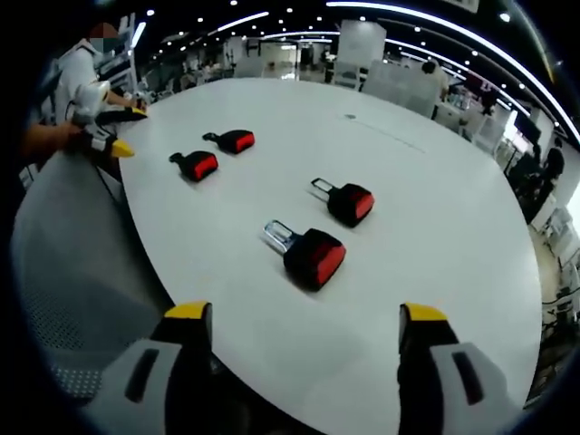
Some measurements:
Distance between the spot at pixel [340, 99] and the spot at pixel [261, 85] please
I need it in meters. 0.526 meters
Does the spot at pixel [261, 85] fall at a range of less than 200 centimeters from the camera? Yes
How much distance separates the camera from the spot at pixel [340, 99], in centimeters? Roughly 69.6 centimeters.
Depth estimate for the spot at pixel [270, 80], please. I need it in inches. Close to 42.8 inches.
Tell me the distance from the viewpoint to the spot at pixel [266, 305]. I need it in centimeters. That's 16.3 centimeters.
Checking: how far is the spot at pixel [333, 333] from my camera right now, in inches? Close to 5.8 inches.
